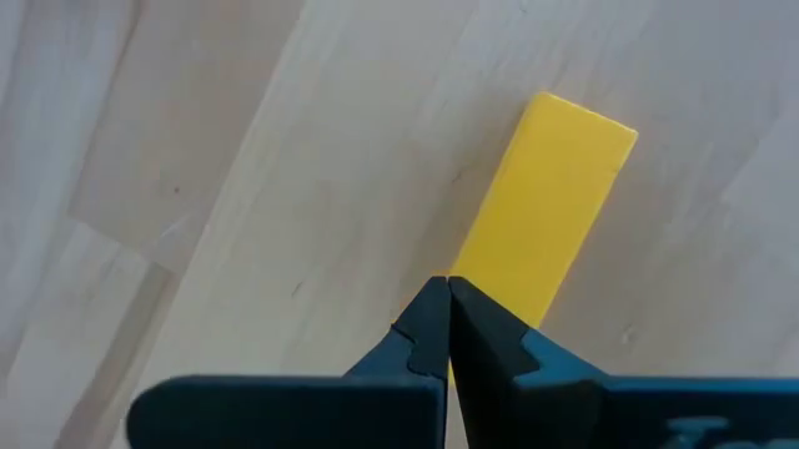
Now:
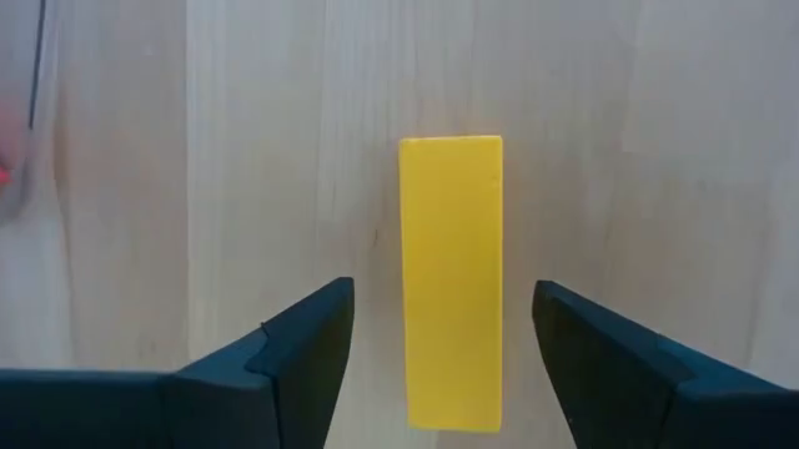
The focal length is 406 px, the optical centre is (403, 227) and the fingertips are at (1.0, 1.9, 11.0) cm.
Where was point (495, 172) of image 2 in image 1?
[616, 164]
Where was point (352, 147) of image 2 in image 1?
[479, 81]
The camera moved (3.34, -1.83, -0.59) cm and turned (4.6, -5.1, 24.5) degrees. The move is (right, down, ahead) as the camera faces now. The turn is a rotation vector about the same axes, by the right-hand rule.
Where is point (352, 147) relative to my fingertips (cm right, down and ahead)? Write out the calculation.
Same point in image 1: (479, 81)
Lens distortion: small
With the camera's turn undone = (479, 81) rotated by (-4.6, 5.1, -24.5) degrees = (453, 89)
Disparity in x = 453 - 352 = 101 px
Pixels from centre = 453 - 403 = 50 px
Depth = (focal length * move right - pixels from centre * move ahead) / disparity = (406 * 3.34 - 50 * (-0.59)) / 101 = (1356.04 - (-29.5)) / 101 = 1385.54 / 101 = 13.7 cm
Right of the camera = (x - centre x) * depth / focal length = (352 - 403) * 13.7 / 406 = -1.7 cm
Down from the camera = (y - centre y) * depth / focal length = (147 - 227) * 13.7 / 406 = -2.7 cm
Offset = (right, down, depth) - fingertips = (-1.7, -2.7, 13.7) - (1.0, 1.9, 11.0) = (-2.7, -4.6, 2.7) cm
Is that point where the fingertips would close? no
